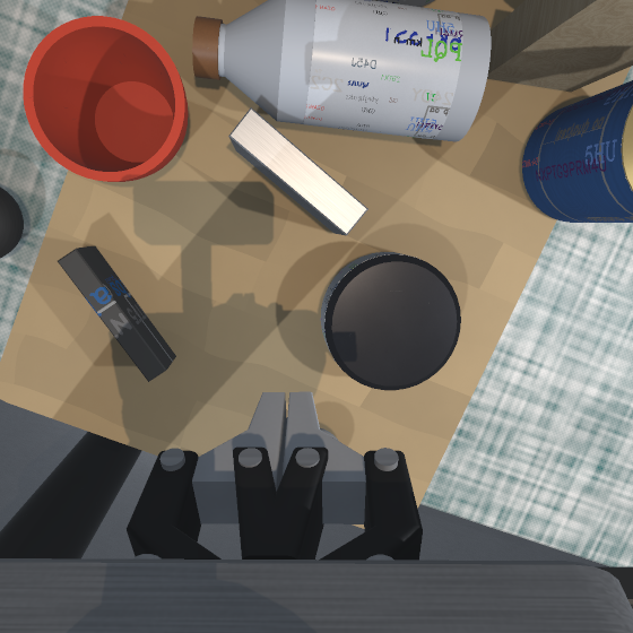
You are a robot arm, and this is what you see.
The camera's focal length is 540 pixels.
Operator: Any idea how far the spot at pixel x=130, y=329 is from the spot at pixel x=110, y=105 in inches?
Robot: 5.2 inches
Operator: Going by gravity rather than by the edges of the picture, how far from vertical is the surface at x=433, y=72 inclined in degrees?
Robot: 77 degrees
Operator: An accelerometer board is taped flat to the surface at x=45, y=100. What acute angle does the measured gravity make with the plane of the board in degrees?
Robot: 5 degrees
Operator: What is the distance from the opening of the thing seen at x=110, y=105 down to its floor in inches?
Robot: 2.3 inches
